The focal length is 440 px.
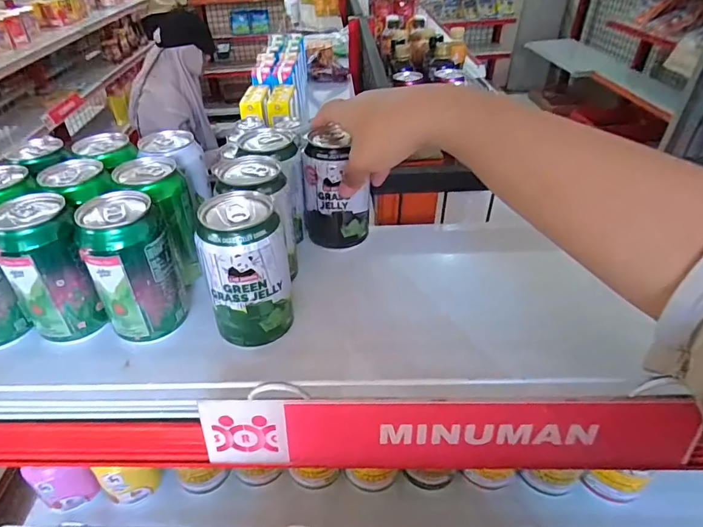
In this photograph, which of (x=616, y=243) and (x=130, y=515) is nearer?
(x=616, y=243)

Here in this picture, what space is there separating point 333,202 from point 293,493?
33.5 centimetres

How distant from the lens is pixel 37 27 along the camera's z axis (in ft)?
5.38

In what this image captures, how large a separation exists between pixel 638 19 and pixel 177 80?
225.5 centimetres

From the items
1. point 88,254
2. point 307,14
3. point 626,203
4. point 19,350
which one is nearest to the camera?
point 626,203

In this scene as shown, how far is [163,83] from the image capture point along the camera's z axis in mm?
1599

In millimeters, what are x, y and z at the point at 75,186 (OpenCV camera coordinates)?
(-237, -66, 352)

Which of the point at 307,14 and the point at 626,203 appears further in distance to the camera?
the point at 307,14

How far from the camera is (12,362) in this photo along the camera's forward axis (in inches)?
13.41

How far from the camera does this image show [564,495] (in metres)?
0.50

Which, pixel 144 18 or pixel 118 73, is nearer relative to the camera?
pixel 118 73

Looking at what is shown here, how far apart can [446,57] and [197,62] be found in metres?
1.11

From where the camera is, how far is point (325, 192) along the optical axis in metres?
0.41

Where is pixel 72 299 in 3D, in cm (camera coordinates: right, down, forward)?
(-22.3, 2.9, 32.8)

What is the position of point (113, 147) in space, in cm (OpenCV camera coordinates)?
(-23.8, -11.6, 41.6)

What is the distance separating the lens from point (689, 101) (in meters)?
1.68

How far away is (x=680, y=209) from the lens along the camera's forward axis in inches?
9.84

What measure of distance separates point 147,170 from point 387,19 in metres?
1.01

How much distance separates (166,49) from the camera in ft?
5.08

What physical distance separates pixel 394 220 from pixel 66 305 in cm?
35.9

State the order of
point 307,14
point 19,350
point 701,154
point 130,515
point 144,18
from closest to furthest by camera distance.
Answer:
point 19,350
point 130,515
point 701,154
point 307,14
point 144,18

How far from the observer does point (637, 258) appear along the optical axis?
26.7 centimetres

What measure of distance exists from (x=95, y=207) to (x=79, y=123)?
2416 mm
